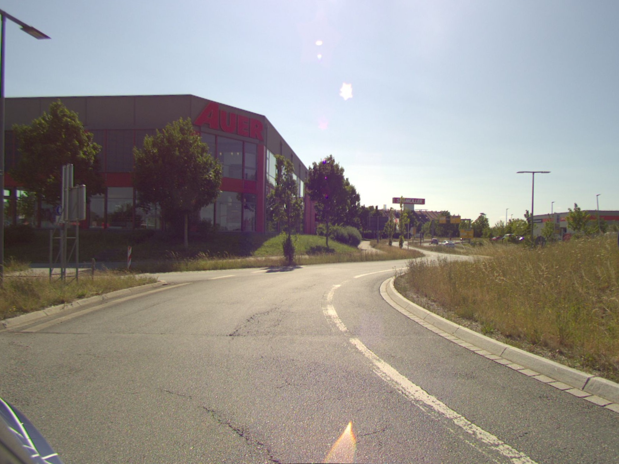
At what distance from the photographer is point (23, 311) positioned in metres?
7.50

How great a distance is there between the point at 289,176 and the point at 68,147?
45.4 ft

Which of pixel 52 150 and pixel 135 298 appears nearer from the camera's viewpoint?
pixel 135 298

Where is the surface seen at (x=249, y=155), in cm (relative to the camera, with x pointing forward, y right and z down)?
(3647, -565, -700)

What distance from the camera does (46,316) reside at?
7.61m

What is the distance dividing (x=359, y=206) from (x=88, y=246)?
1436 inches

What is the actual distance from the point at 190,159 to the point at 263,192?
13.2 metres

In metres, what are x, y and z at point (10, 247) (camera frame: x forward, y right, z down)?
(26.28, -19.71, 0.98)

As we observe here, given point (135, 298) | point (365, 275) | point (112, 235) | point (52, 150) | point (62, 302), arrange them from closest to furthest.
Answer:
point (62, 302) → point (135, 298) → point (365, 275) → point (52, 150) → point (112, 235)

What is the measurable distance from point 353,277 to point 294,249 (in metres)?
8.54

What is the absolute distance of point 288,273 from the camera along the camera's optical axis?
16506mm

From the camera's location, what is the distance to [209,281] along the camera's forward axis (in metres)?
13.5

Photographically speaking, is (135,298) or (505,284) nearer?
(505,284)

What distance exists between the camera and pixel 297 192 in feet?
74.2

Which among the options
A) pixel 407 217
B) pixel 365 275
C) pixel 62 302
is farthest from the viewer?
pixel 407 217

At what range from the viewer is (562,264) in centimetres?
1029

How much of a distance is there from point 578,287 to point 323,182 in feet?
85.7

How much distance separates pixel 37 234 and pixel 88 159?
8.41 m

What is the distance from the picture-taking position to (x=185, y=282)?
13.2 m

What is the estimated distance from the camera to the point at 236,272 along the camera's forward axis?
1743cm

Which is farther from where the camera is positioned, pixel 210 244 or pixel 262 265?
pixel 210 244

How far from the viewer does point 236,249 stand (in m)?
27.2

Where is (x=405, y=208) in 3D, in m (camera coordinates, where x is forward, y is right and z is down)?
(42.93, 10.78, -2.56)
